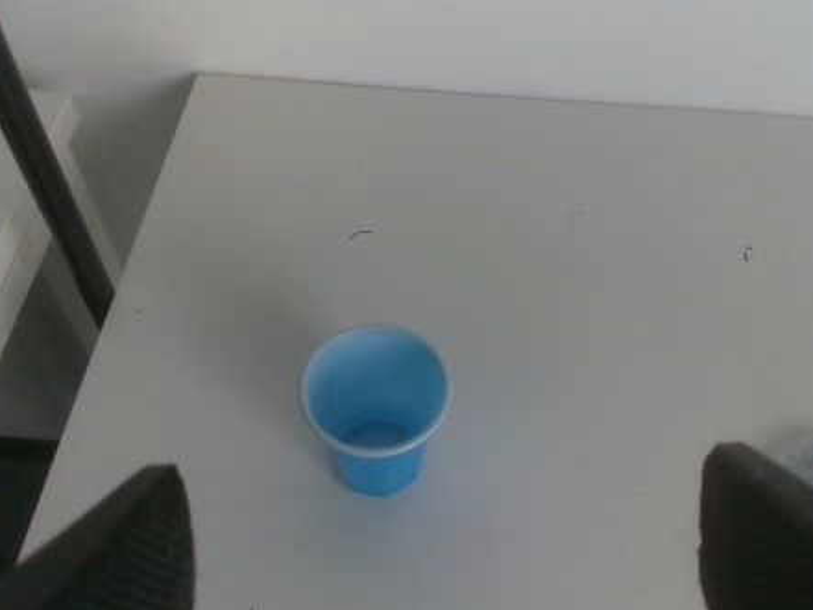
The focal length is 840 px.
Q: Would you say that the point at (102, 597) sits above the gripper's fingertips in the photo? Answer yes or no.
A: No.
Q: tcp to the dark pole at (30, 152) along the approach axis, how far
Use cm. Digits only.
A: 32.3
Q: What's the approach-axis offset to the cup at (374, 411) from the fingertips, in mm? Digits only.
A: 314
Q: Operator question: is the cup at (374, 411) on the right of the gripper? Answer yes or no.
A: No.
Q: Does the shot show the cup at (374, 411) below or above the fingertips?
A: Above.
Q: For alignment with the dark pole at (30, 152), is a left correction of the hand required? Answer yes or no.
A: Yes.
